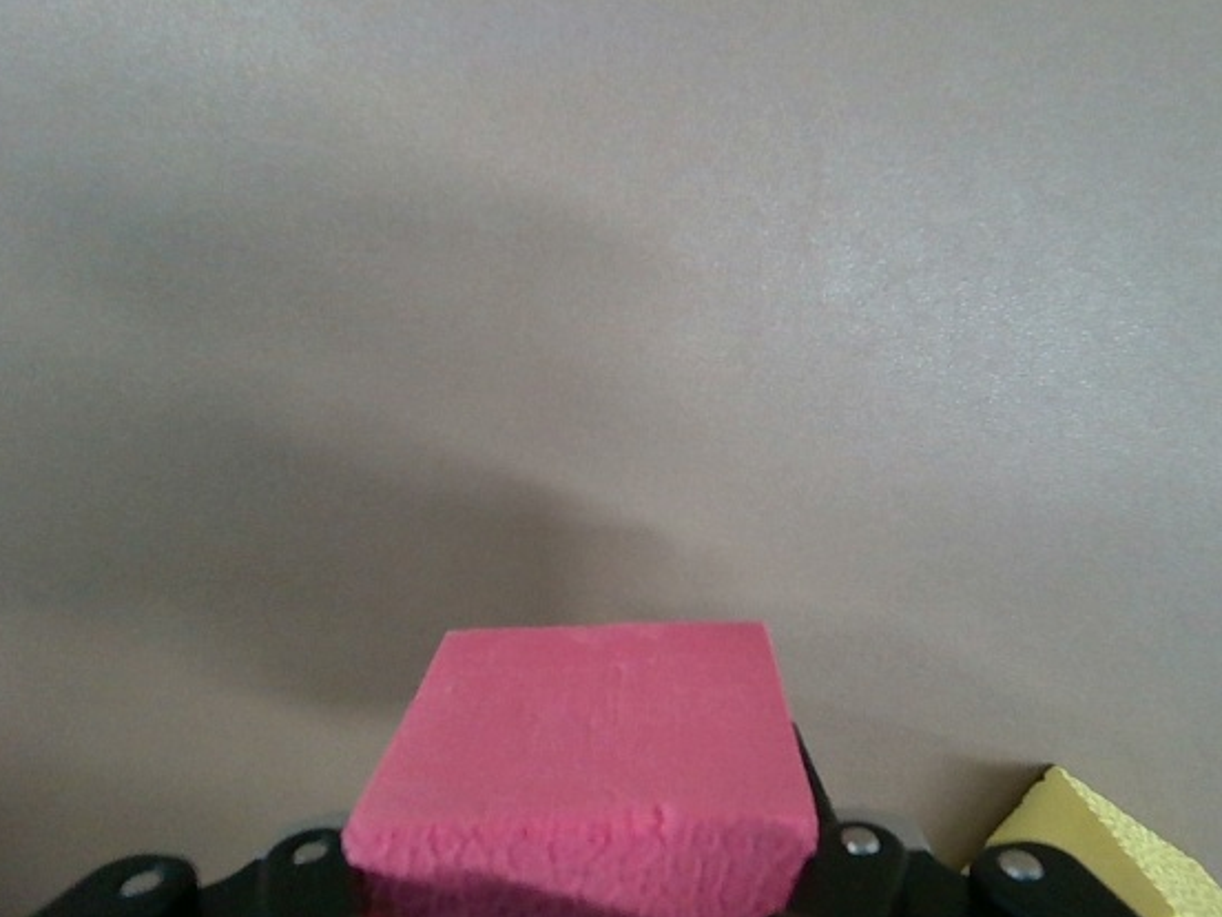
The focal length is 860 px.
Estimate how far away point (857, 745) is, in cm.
24.5
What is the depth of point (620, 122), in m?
0.206
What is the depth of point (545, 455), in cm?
22.3
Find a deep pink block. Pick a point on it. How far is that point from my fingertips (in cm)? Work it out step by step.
Where the fingertips would meet: at (606, 754), depth ≈ 16.4 cm
Deep pink block: at (585, 798), depth ≈ 11.0 cm
Forward = object depth − fingertip depth = 11.0 − 16.4 = -5.4 cm
Right of the fingertips ≈ 0.1 cm
Down from the fingertips ≈ -1.4 cm
Distance = √(forward² + right² + down²) = √((-5.4)² + 0.1² + (-1.4)²) = 5.6 cm
